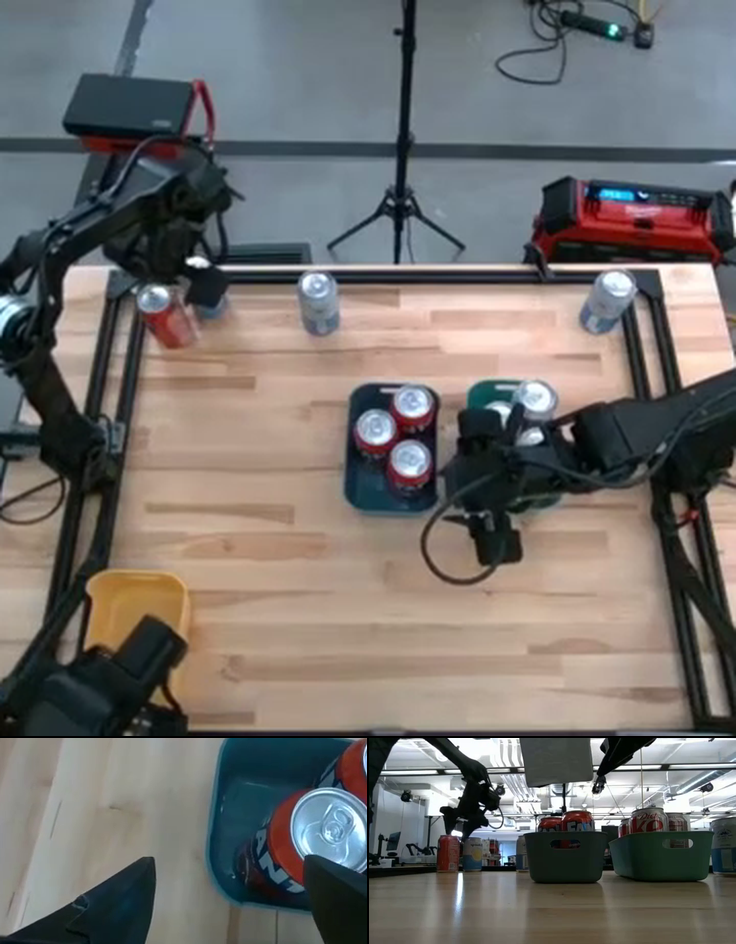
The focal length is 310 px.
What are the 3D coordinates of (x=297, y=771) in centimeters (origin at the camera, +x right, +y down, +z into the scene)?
(10.8, -6.5, 28.3)

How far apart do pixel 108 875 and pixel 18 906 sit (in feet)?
0.25

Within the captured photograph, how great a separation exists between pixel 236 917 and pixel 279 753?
0.15 metres

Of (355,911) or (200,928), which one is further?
(200,928)

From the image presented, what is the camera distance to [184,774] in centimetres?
30.8

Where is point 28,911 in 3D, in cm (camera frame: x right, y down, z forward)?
(-12.8, 5.8, 27.3)

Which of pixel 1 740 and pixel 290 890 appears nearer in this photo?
pixel 290 890

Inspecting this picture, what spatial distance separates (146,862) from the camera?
10.1 cm

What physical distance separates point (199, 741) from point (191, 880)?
143 millimetres

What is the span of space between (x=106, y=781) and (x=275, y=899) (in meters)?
0.19

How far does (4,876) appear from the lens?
0.912ft

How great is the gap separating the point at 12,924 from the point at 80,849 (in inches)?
3.09

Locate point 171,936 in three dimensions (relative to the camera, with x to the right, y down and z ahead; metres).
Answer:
(-0.010, 0.082, 0.274)

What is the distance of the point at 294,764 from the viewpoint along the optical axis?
0.902 ft

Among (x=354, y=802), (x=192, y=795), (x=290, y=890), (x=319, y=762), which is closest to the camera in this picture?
(x=354, y=802)

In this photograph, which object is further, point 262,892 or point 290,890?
point 262,892

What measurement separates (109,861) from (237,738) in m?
0.15

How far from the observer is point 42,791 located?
0.30m

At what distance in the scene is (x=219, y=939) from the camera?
276 mm

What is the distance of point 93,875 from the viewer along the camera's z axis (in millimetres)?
282

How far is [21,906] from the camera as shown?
0.898 ft

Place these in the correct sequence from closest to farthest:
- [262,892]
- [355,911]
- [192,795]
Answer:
[355,911] → [262,892] → [192,795]

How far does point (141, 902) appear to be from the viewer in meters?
0.09
